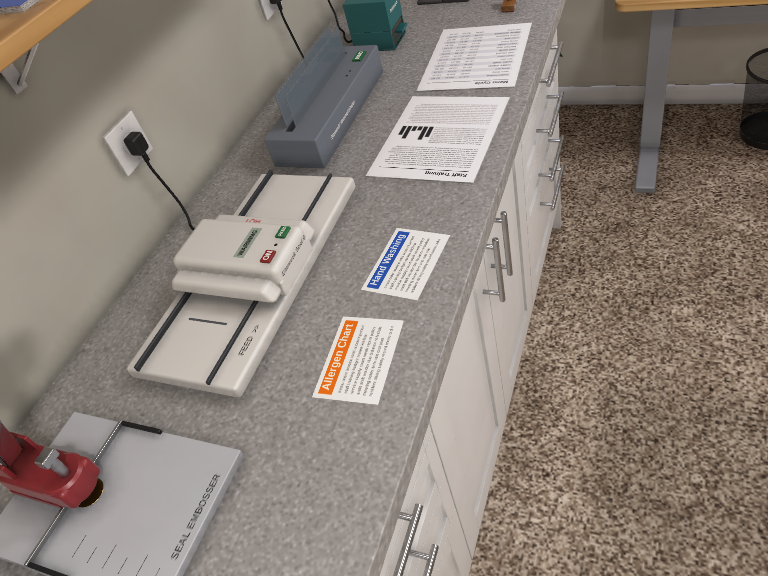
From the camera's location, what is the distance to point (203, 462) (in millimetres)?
853

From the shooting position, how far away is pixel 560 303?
2.091 metres

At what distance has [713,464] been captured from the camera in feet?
5.355

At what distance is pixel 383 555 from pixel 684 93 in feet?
8.225

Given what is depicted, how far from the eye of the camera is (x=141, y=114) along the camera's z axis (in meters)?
1.168

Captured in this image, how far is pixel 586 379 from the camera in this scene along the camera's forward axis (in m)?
1.879

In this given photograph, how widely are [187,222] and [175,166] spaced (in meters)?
0.113

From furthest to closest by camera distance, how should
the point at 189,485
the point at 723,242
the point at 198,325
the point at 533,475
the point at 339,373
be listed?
the point at 723,242 → the point at 533,475 → the point at 198,325 → the point at 339,373 → the point at 189,485

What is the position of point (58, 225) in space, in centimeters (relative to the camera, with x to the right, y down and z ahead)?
(-52.3, -10.0, 102.8)

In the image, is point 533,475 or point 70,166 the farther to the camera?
point 533,475

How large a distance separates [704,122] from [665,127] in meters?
0.146

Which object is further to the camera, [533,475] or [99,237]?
[533,475]

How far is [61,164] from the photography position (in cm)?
102.1

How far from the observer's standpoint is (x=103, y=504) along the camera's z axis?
842 millimetres

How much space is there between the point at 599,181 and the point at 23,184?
80.30 inches

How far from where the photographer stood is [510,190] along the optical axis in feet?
4.832

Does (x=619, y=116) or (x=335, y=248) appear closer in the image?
(x=335, y=248)

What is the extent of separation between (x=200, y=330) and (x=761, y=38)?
2416 millimetres

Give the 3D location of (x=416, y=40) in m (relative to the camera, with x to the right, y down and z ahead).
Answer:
(0.081, -0.614, 1.588)

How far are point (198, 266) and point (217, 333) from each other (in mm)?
122

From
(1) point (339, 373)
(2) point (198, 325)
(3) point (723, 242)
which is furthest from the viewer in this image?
(3) point (723, 242)

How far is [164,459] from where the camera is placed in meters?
0.870

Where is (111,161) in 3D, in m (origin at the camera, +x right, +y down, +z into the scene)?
(-0.475, -0.220, 1.115)
